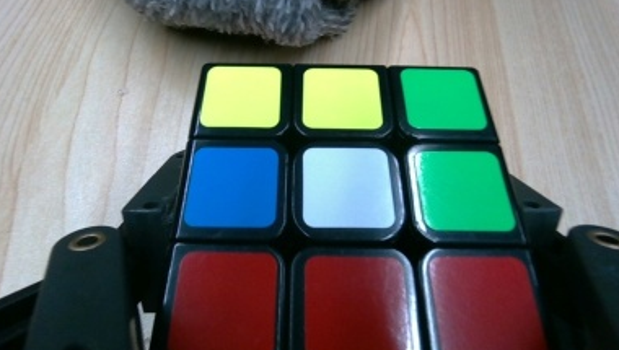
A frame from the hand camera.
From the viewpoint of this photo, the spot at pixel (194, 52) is 6 inches away.
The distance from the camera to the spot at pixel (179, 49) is 6 inches.
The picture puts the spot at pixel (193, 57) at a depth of 6 inches.
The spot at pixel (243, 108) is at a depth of 3 inches.
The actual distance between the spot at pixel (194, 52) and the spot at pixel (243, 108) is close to 4 inches.
